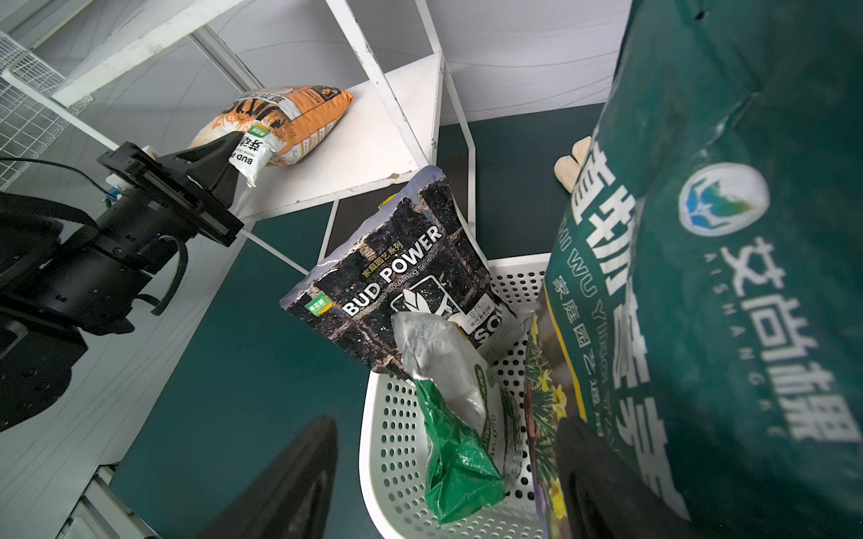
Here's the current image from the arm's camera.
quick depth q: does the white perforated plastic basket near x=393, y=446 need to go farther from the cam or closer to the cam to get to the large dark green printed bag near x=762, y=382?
closer
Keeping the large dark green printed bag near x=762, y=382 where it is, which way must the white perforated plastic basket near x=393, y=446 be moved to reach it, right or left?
right
